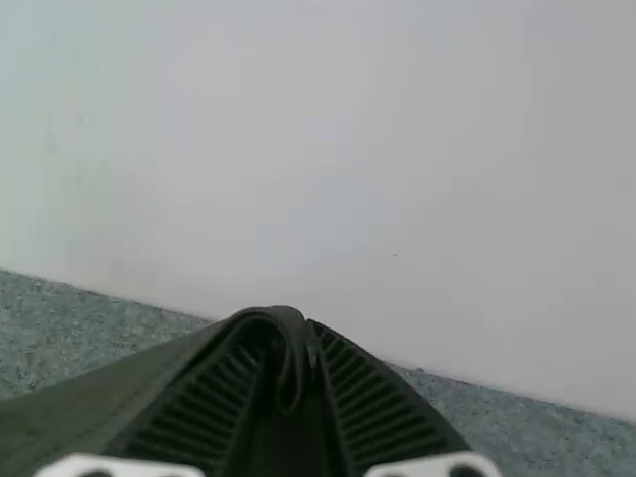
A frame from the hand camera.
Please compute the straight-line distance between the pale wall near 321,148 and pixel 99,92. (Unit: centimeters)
16.5 cm.
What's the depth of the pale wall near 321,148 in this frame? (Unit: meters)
0.351 m.
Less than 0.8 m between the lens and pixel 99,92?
Yes.
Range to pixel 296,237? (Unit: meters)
0.404 m.
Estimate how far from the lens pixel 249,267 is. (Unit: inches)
16.9 in.
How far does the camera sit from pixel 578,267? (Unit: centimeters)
39.0 cm.
